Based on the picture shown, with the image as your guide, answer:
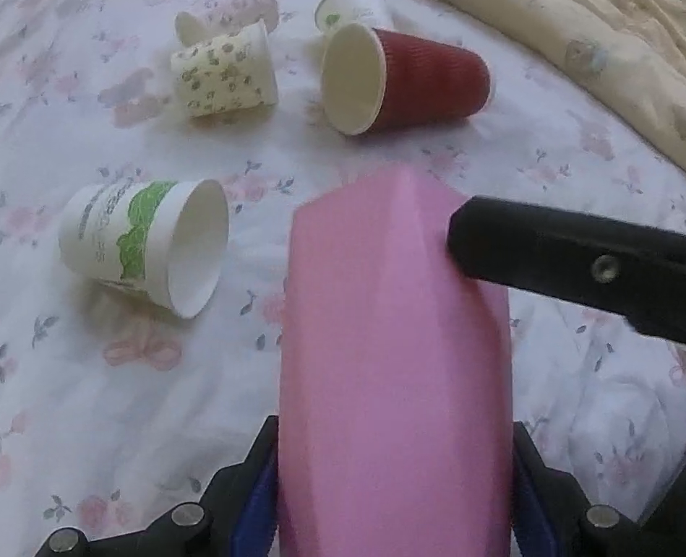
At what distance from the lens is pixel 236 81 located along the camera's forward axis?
0.28 meters

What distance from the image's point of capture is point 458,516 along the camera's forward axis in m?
0.07

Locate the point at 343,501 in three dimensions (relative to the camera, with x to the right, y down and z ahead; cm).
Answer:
(-0.1, 4.2, 7.6)

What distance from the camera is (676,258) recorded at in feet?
0.19

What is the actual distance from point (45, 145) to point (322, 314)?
1.020 ft

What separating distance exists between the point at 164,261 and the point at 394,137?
0.22 m

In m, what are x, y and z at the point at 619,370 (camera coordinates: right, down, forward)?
(0.192, 0.062, 0.262)

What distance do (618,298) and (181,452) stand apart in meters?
0.21

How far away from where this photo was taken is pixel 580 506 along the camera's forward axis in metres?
0.07

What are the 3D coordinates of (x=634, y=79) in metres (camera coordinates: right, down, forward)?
(0.315, -0.234, 0.385)

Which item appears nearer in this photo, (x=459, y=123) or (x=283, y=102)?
(x=283, y=102)

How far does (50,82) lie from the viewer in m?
0.30

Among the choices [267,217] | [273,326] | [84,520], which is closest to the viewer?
[84,520]

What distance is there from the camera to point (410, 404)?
77 mm

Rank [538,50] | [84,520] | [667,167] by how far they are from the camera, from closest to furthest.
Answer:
[84,520] → [667,167] → [538,50]

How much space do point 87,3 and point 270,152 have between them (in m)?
0.32

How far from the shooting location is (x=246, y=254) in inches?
10.62

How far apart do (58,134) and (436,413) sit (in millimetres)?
342

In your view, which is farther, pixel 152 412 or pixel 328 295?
pixel 152 412

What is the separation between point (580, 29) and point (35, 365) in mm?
575

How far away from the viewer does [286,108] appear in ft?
1.09

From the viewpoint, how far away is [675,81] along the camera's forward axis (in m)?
0.39

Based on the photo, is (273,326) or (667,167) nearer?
(273,326)
